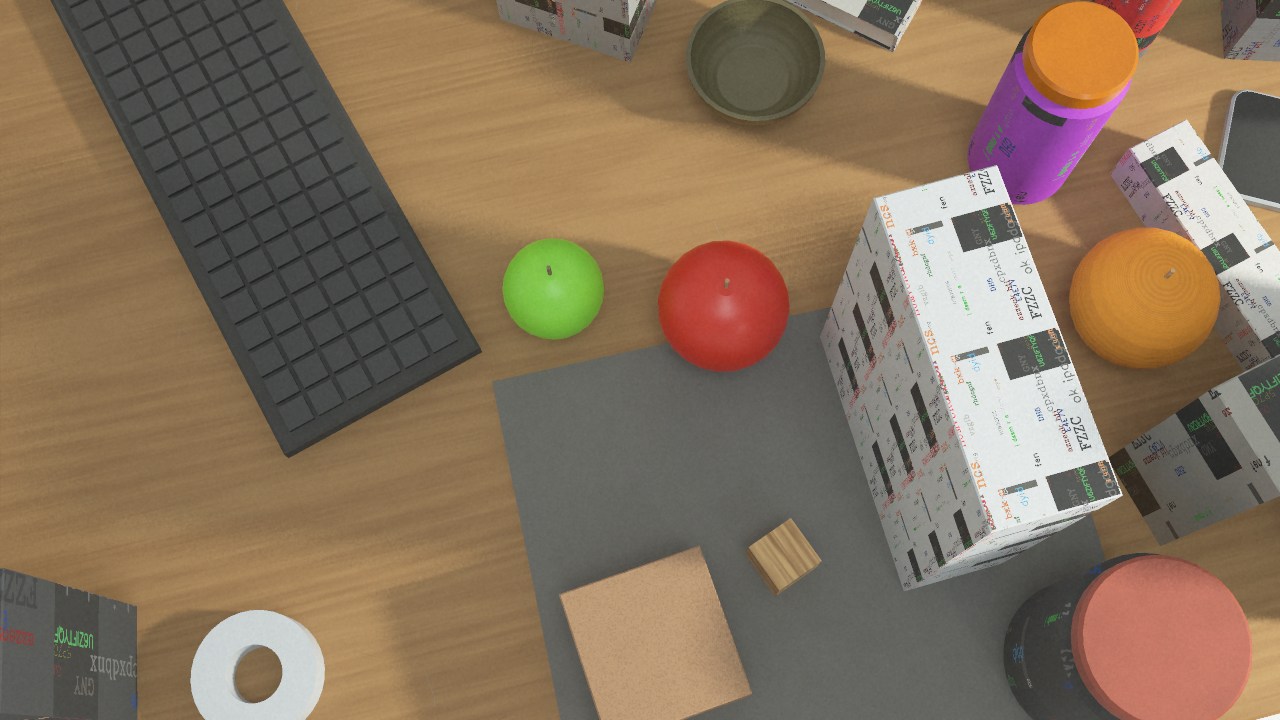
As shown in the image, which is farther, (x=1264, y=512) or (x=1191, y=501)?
(x=1264, y=512)

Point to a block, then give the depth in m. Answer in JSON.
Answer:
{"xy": [783, 557], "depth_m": 0.768}

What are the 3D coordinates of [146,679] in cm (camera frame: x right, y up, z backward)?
(-28.0, -18.1, -78.5)

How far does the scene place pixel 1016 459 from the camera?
0.591 metres

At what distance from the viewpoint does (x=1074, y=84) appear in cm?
72.1

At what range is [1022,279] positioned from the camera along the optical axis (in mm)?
613

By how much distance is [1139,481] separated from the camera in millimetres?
784

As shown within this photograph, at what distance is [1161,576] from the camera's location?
654mm

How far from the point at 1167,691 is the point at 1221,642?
0.035 meters

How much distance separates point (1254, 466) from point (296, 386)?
0.519 metres

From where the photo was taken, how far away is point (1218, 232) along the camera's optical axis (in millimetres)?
810

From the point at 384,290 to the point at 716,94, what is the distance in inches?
9.52

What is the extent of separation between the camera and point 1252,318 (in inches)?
31.32

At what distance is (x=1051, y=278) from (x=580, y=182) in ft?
0.970

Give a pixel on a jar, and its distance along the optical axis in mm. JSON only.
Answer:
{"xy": [1054, 98], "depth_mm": 729}

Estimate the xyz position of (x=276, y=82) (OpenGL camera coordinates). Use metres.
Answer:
(-0.229, 0.175, -0.872)

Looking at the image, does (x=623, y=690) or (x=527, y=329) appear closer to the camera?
(x=623, y=690)

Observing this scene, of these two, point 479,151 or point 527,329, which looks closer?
point 527,329

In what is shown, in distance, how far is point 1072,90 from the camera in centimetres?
72.0
